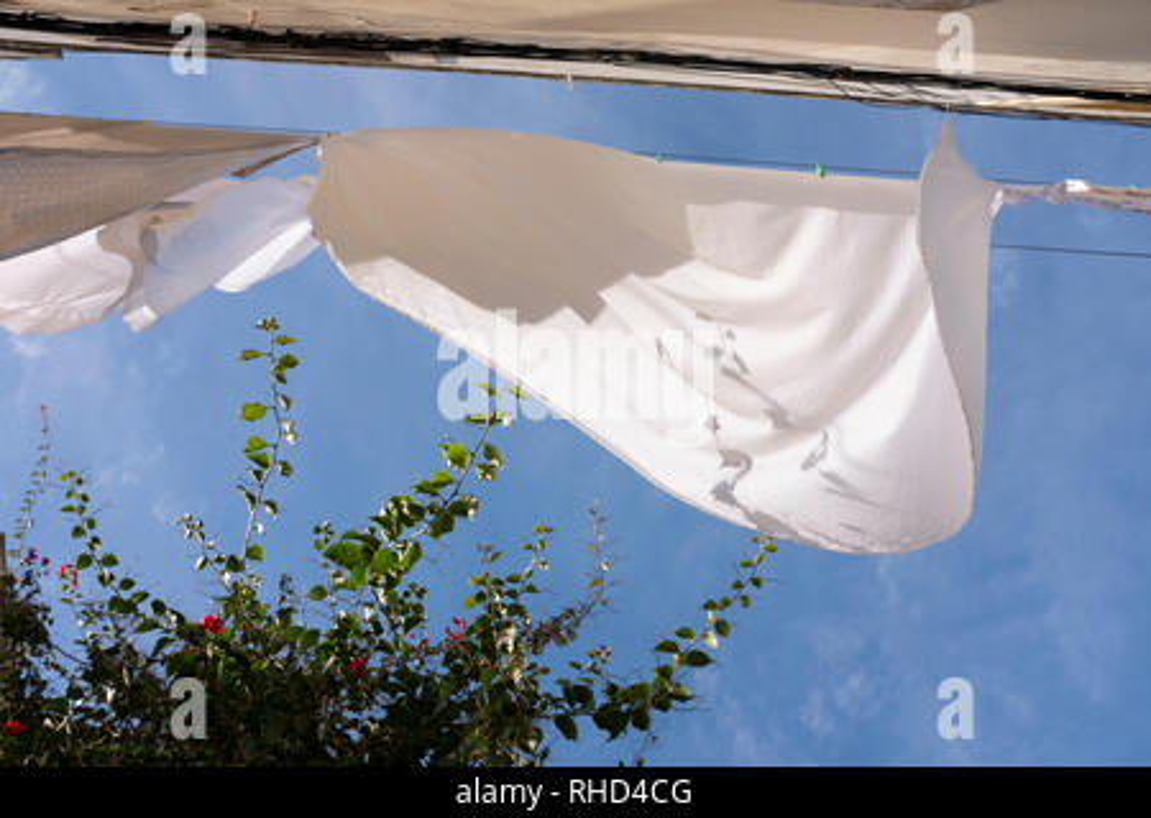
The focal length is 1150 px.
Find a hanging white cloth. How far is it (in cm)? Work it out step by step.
Pixel: (702, 313)
Edges: (318, 185), (978, 410)
Apparent span = √((978 - 318)² + (410 - 185)²) = 697 px
True span ≈ 210.0 cm
Depth = focal length × true span / apparent span = 1150 × 210.0 / 697 = 346.5 cm
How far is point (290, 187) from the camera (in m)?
3.858
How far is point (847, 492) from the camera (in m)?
3.262
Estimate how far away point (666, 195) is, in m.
3.533
